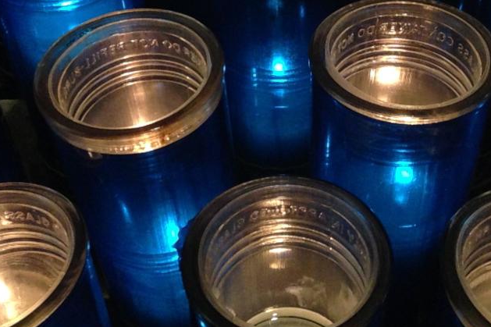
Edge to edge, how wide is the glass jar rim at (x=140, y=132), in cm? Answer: 7.0 centimetres
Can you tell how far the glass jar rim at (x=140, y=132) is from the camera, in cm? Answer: 41.1 centimetres
